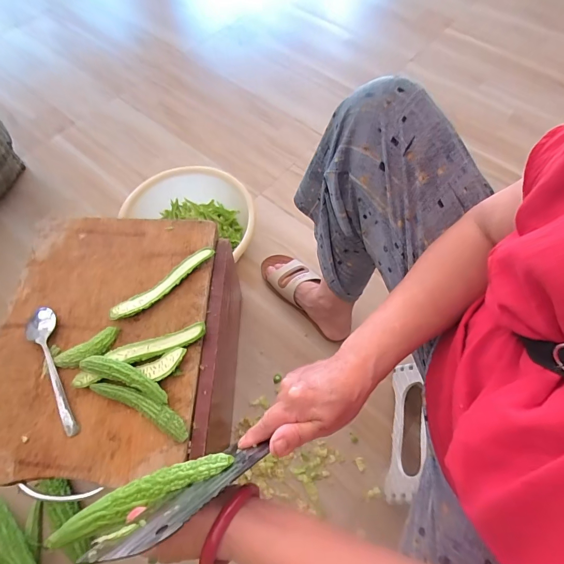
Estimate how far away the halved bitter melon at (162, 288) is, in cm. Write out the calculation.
Edges: (112, 319), (214, 251)
True size across the view ~ 19.0 cm
Apparent size = sqrt((214 - 112)**2 + (319 - 251)**2) = 123 px
Focal length ~ 360 px
Distance = focal length * true size / apparent size = 360 * 19.0 / 123 = 55.6 cm
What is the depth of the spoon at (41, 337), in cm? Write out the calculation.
Edges: (42, 306), (69, 437)
True size across the view ~ 18.3 cm
Apparent size = sqrt((69 - 42)**2 + (437 - 306)**2) = 134 px
Distance = focal length * true size / apparent size = 360 * 18.3 / 134 = 49.2 cm
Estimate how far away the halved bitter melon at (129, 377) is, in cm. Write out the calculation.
Edges: (80, 361), (167, 398)
True size across the view ~ 12.7 cm
Apparent size = sqrt((167 - 80)**2 + (398 - 361)**2) = 95 px
Distance = focal length * true size / apparent size = 360 * 12.7 / 95 = 48.1 cm
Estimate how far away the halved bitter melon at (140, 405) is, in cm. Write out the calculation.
Edges: (94, 383), (186, 440)
True size across the view ~ 14.2 cm
Apparent size = sqrt((186 - 94)**2 + (440 - 383)**2) = 108 px
Distance = focal length * true size / apparent size = 360 * 14.2 / 108 = 47.3 cm
